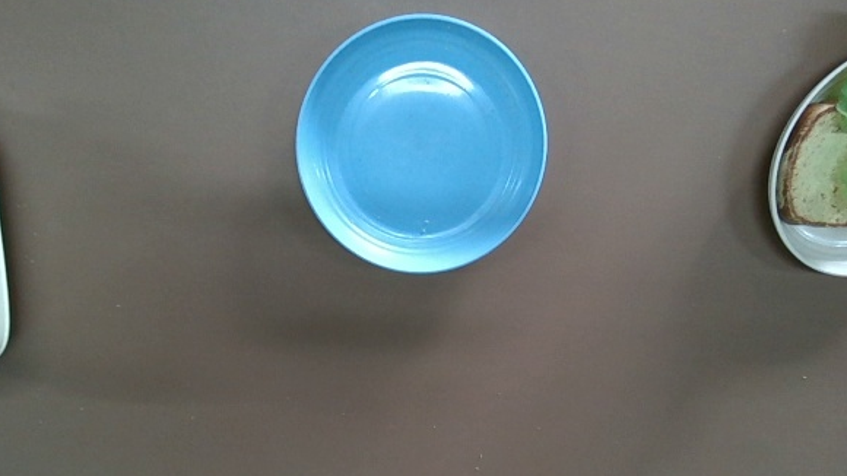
the blue plate width, estimated: 19.7 cm
